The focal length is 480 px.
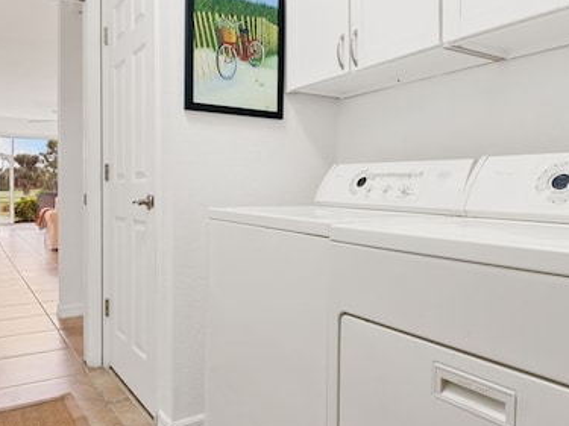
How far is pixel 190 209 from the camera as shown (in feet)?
6.12

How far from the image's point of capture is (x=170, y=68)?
1817 mm

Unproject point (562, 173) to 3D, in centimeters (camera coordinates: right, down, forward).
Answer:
(73, -11, 131)

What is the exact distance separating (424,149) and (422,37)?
18.7 inches

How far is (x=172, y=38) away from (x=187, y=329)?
1.13 metres

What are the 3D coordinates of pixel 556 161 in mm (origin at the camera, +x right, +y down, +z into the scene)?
(733, -142, 1342)

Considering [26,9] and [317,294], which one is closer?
[317,294]

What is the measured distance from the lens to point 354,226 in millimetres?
1135

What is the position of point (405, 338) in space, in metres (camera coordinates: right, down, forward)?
(0.24, 0.24, 0.97)

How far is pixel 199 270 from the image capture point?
6.29 feet

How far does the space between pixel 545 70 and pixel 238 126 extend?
3.58 feet

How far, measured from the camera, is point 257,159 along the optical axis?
2022mm

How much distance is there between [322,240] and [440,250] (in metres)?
0.36

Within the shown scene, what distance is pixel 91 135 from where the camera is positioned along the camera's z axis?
8.28 ft

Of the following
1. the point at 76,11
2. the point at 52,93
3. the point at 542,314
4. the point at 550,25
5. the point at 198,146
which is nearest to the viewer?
the point at 542,314

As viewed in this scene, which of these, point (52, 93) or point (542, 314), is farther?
point (52, 93)

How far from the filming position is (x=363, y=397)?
1.08m

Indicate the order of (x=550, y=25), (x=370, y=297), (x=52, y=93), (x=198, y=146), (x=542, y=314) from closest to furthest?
1. (x=542, y=314)
2. (x=370, y=297)
3. (x=550, y=25)
4. (x=198, y=146)
5. (x=52, y=93)

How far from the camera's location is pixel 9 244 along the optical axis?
7459 mm

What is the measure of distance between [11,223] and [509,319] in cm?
1235

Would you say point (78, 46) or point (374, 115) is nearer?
point (374, 115)

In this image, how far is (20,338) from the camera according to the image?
9.87 feet

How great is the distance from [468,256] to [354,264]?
11.5 inches
